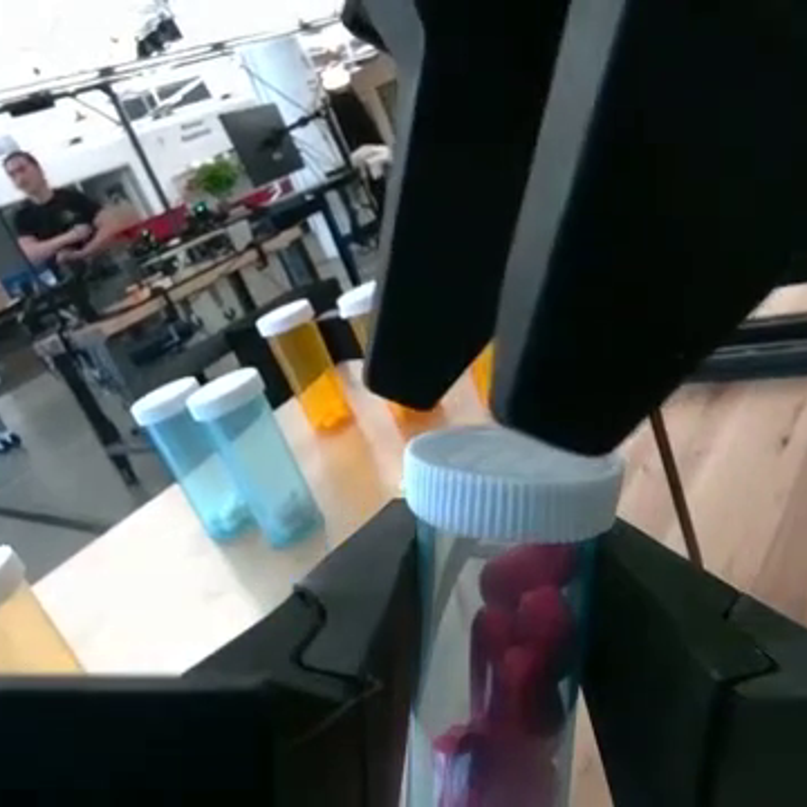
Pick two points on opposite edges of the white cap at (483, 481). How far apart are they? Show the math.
Real size ≈ 2.6 cm
Endpoints: (405, 468), (617, 504)
Size in pixels = √((617 - 405)² + (504 - 468)²) = 215 px
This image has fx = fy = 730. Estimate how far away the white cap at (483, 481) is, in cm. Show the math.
Distance = focal length × real size / size in pixels = 730 × 2.6 / 215 = 8.8 cm
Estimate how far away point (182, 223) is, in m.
3.673
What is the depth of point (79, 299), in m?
3.456
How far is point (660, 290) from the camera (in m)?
0.060
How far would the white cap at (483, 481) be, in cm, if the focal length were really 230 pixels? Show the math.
Distance = focal length × real size / size in pixels = 230 × 2.6 / 215 = 2.8 cm
